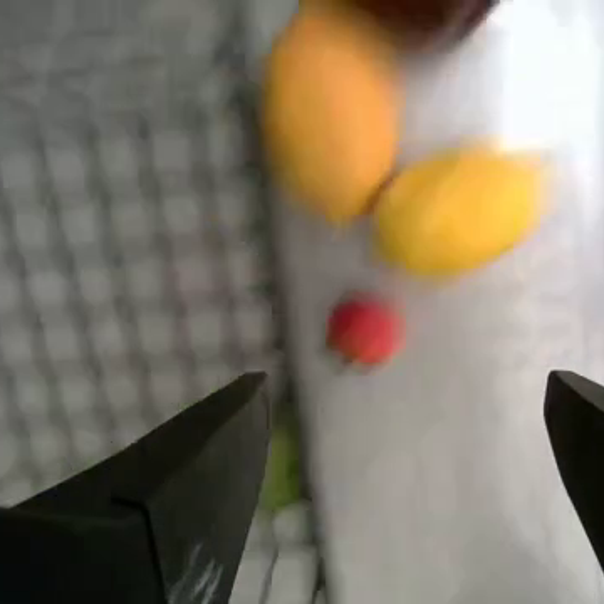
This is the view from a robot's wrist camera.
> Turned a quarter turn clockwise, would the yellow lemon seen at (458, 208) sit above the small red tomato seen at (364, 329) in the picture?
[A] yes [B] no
B
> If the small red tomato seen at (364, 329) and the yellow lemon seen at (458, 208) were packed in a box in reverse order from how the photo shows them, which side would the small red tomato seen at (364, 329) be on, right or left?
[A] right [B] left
A
